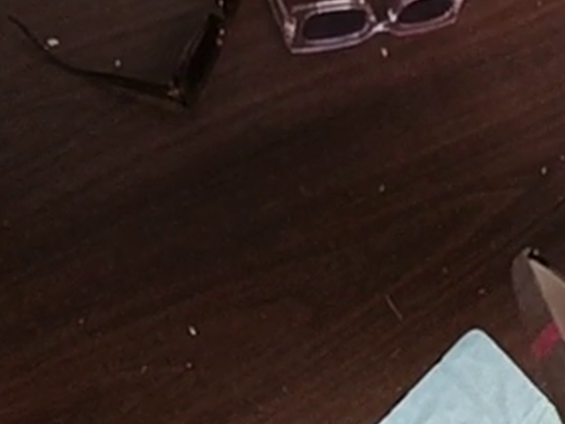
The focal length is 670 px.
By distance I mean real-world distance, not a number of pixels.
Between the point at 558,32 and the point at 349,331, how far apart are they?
1.042 feet

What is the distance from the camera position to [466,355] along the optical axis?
1.393ft

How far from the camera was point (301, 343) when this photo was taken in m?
0.418

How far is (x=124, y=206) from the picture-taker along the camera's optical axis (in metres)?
0.437

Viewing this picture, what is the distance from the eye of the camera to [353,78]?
19.16 inches

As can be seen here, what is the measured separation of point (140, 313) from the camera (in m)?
0.414

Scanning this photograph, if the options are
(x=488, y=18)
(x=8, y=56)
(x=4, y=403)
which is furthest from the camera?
(x=488, y=18)

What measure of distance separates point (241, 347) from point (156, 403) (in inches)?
2.53

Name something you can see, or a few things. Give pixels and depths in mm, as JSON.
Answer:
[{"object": "dark sunglasses", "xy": [201, 56], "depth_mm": 457}]

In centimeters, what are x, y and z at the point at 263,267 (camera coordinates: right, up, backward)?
(-1.2, -3.6, -43.2)

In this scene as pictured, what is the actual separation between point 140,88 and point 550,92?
31.9 cm

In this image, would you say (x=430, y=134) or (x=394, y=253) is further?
(x=430, y=134)

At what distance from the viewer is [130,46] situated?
47.6 centimetres

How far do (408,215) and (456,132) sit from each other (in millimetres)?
79

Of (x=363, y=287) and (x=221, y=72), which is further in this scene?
(x=221, y=72)

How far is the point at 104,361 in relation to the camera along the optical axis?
402 millimetres

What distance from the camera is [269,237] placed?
0.440 m

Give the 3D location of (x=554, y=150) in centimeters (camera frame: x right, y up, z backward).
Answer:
(20.9, 4.8, -48.6)
